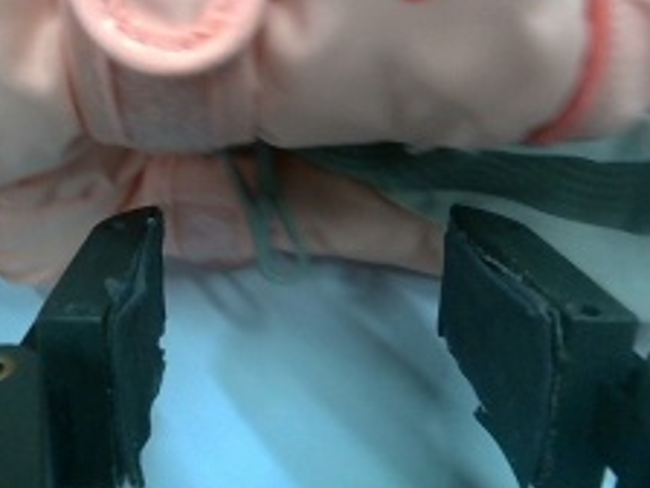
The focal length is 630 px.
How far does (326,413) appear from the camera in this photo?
5.14 inches

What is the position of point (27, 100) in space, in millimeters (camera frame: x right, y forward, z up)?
(-46, 91, 22)

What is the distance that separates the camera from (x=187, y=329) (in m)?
0.129

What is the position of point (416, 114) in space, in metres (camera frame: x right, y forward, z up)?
(0.012, 0.083, 0.017)

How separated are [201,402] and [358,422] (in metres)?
0.032

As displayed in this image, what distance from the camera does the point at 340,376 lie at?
135mm

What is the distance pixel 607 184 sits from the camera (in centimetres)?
12.5

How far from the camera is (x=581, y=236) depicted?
0.420 ft

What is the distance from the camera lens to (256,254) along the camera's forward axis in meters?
0.133

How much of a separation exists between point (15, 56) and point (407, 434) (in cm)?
9.9

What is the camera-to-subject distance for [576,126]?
0.276 feet

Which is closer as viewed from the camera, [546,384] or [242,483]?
[546,384]

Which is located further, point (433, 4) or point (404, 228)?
point (404, 228)

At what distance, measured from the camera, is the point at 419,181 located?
128 millimetres

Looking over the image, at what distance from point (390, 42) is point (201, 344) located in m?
0.075

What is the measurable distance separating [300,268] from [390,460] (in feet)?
0.136

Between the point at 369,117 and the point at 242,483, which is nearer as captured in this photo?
the point at 369,117

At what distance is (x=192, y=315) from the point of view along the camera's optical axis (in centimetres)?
13.1

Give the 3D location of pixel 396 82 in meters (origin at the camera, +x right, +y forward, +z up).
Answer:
(0.010, 0.092, 0.023)

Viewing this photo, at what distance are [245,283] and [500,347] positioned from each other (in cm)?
6.4

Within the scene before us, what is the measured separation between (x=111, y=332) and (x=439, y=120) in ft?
0.160
